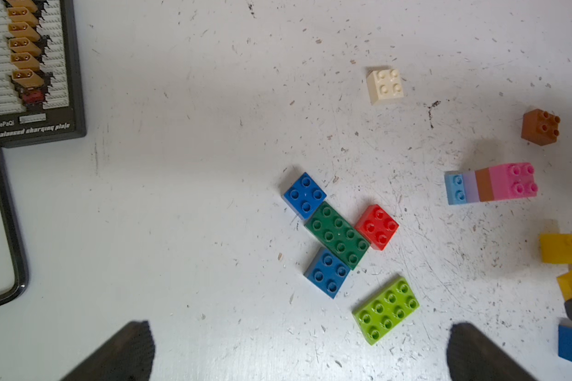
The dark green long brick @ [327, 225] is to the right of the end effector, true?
yes
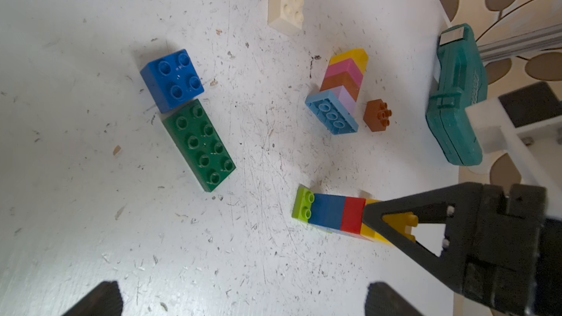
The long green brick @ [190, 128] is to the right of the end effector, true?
no
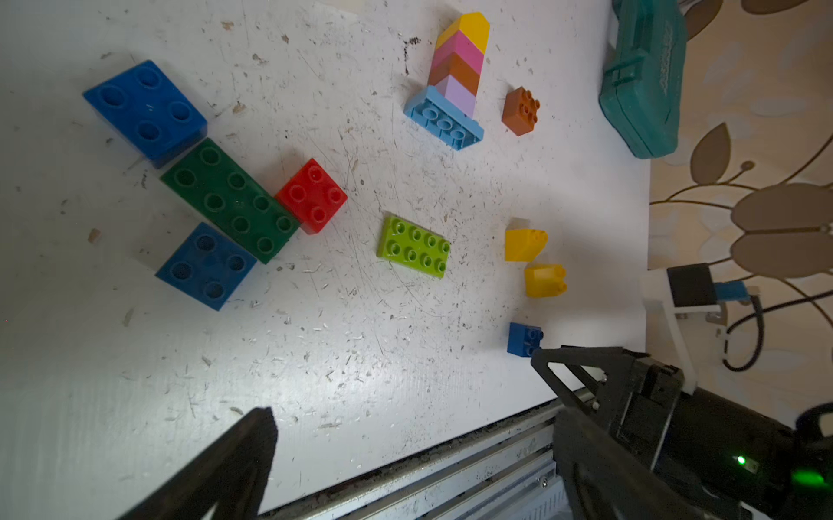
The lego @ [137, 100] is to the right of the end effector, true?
no
